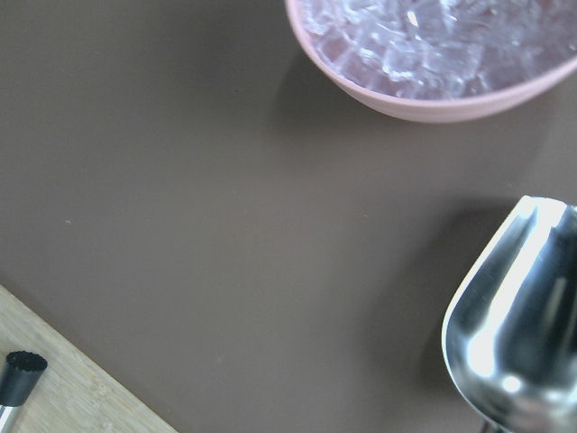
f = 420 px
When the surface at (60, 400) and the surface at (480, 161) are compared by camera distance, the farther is the surface at (60, 400).
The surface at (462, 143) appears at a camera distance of 30.5 cm.
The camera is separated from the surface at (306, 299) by 31.3 cm.
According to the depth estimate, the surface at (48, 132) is 44.5 cm from the camera.
